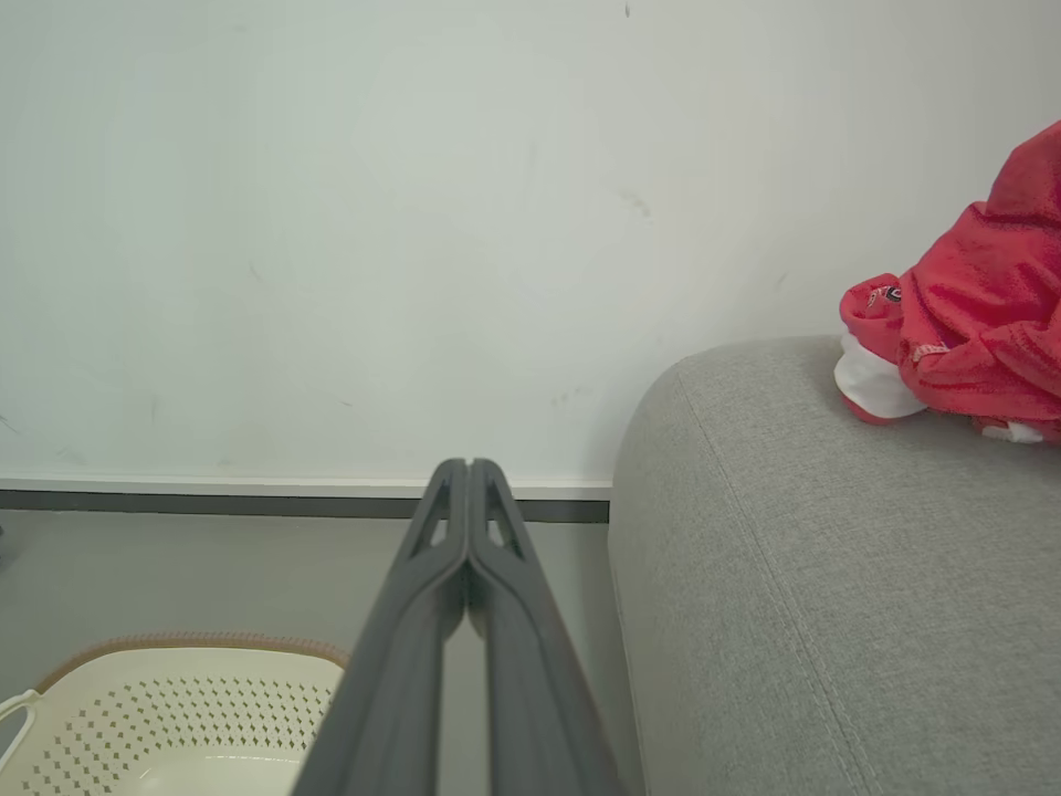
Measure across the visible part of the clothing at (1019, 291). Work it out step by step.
Actual span ≈ 15.1 cm
Endpoints: (1007, 440), (1033, 138)
Apparent span = √((1033 − 1007)² + (440 − 138)²) = 303 px
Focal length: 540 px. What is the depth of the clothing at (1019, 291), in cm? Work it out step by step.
Distance = focal length × actual span / apparent span = 540 × 15.1 / 303 = 26.9 cm
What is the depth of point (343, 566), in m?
0.736
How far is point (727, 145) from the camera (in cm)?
49.9
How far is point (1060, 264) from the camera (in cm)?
24.2
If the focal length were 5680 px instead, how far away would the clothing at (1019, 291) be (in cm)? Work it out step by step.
Distance = focal length × actual span / apparent span = 5680 × 15.1 / 303 = 283.1 cm
